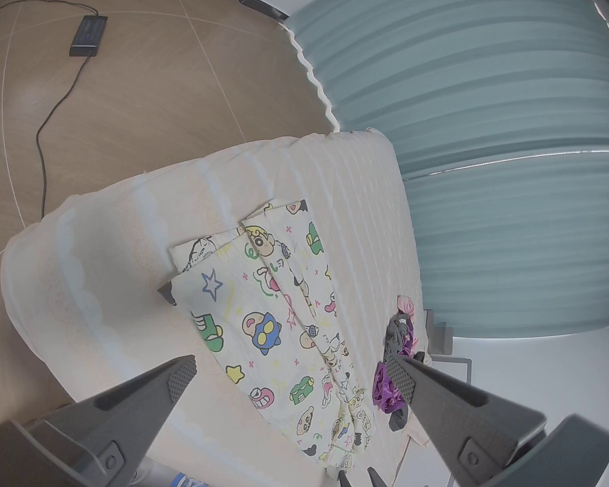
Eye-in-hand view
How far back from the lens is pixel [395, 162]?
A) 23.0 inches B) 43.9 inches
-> B
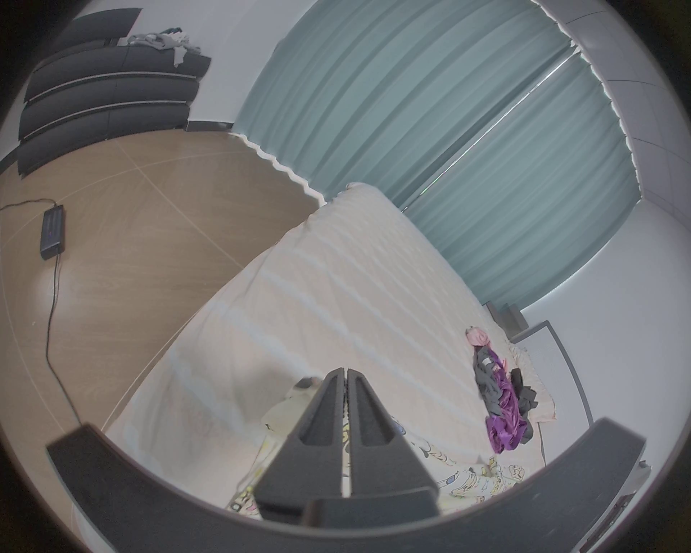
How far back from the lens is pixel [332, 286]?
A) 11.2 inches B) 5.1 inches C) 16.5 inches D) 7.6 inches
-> A
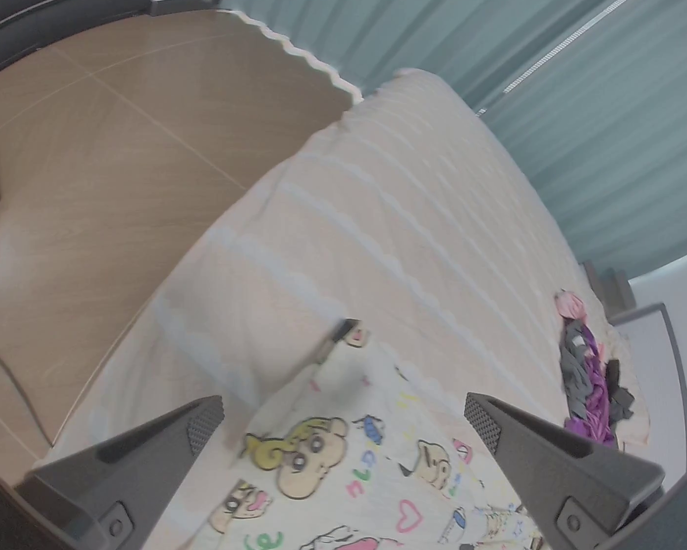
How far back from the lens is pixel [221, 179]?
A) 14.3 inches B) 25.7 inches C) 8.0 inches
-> B
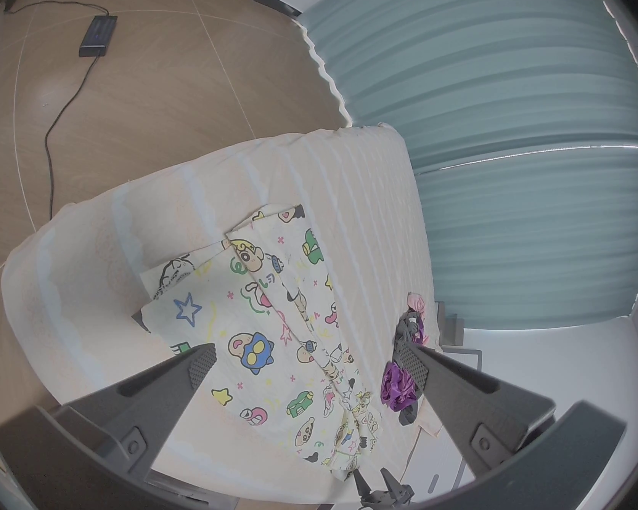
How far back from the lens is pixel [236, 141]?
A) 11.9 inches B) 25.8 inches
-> B
